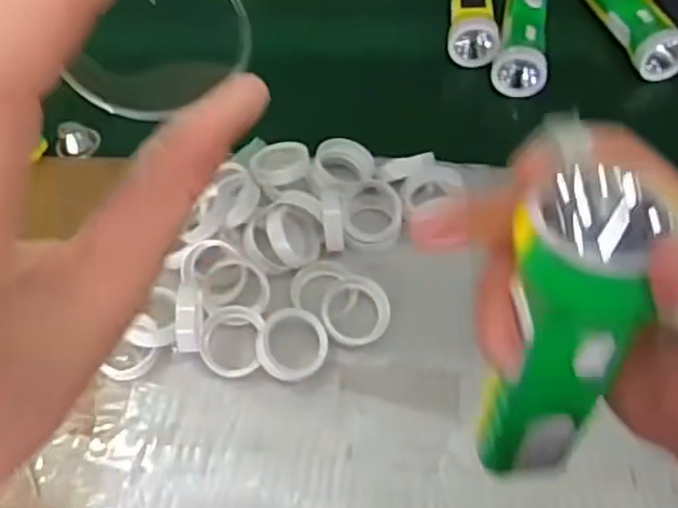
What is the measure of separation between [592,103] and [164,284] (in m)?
0.524

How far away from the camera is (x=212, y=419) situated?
51.1 centimetres

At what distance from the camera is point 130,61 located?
34.22 inches

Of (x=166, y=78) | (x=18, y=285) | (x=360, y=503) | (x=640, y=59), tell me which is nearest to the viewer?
(x=18, y=285)

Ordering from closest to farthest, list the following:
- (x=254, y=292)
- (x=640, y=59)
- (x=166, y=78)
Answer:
(x=254, y=292)
(x=640, y=59)
(x=166, y=78)

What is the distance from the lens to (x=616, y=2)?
73.6 cm

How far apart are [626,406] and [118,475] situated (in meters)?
0.359

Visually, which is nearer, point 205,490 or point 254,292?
point 205,490

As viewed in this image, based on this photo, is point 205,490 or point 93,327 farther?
point 205,490

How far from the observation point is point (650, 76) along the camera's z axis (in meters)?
0.707

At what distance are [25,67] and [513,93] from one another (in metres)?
0.642

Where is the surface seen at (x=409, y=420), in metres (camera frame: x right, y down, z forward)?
(0.050, 0.119, 0.508)

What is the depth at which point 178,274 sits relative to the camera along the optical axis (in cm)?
56.4

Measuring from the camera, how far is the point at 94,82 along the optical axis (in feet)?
2.798

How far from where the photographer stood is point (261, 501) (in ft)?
1.584

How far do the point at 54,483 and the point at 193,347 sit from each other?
0.132 metres

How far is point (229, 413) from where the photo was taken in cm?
51.3

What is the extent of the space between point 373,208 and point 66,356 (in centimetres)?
46.3

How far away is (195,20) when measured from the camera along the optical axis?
0.877m

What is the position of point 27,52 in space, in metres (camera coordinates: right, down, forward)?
(-0.053, -0.034, 0.112)

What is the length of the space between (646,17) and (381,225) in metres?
0.381

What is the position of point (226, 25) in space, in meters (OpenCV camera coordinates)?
(-0.150, -0.304, 0.880)

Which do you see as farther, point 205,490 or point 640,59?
point 640,59
